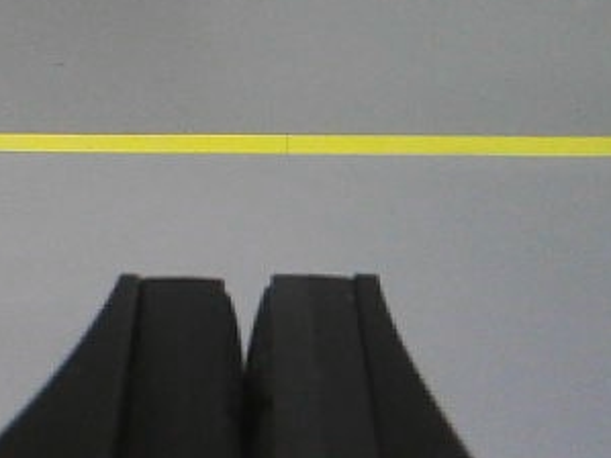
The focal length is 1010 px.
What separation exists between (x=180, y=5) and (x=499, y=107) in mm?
725

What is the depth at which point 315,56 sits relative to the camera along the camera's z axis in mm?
1905

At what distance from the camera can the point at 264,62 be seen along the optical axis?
6.213 ft

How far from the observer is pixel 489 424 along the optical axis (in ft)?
4.069

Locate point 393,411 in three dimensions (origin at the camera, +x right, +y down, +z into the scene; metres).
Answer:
(0.009, 0.020, 0.115)

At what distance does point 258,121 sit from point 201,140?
110 millimetres

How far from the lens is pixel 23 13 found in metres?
2.059

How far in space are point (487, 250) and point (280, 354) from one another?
1384 mm

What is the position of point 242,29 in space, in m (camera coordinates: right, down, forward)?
(-0.126, -0.396, 1.989)

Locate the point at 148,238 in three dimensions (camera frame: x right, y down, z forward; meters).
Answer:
(-0.233, 0.014, 1.501)

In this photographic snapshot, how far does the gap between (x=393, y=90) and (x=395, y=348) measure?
1701mm

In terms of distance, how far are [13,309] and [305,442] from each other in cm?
134.2

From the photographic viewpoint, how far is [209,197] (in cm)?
157.5

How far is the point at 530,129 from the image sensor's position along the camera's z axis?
171.3cm

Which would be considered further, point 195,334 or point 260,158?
point 260,158

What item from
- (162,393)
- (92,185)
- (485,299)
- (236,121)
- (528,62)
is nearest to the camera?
(162,393)

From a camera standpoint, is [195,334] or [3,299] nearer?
[195,334]

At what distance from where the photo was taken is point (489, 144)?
1.681 meters

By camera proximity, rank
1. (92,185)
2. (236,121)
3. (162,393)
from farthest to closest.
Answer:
(236,121) > (92,185) > (162,393)

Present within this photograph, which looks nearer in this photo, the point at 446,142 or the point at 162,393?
the point at 162,393

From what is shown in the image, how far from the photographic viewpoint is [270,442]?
0.352 ft

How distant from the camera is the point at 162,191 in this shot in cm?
158.5

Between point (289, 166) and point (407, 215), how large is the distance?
21.7cm
